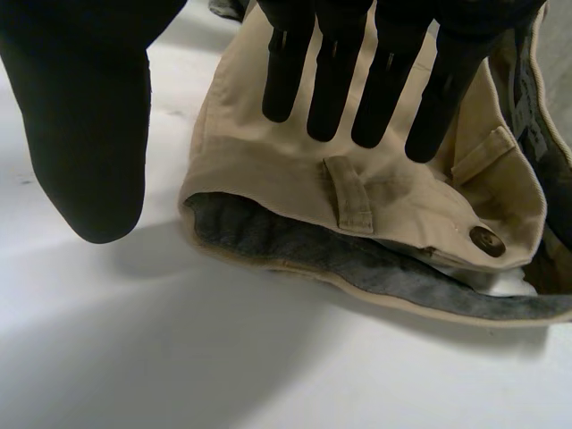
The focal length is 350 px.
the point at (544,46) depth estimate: 608 mm
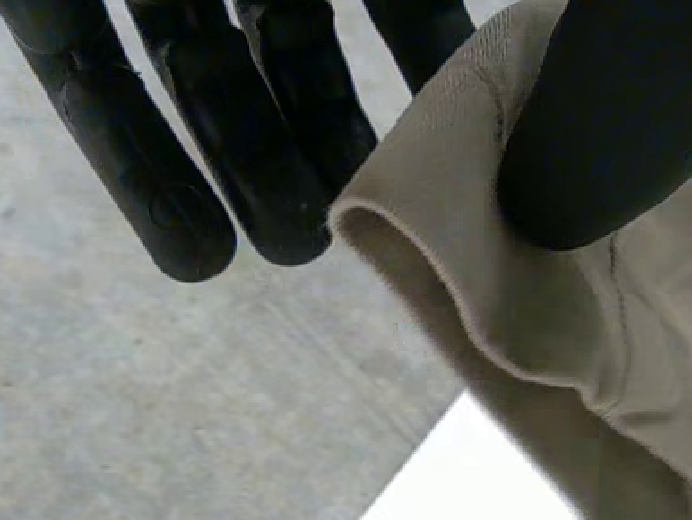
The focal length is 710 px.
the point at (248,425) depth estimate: 748 mm
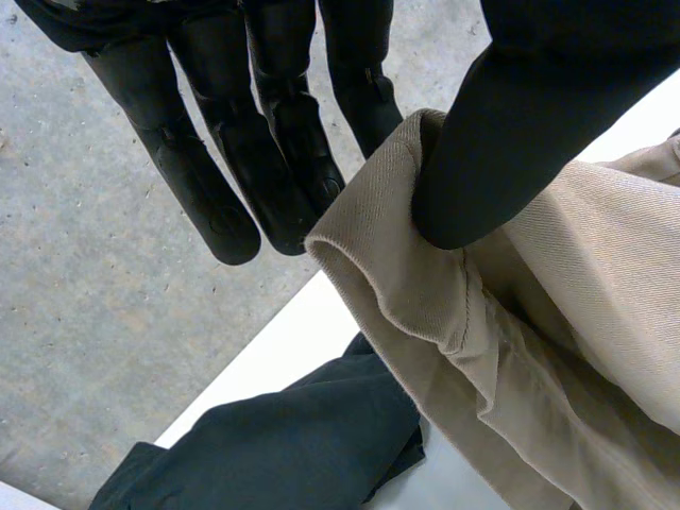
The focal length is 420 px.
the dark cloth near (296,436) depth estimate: 322 mm
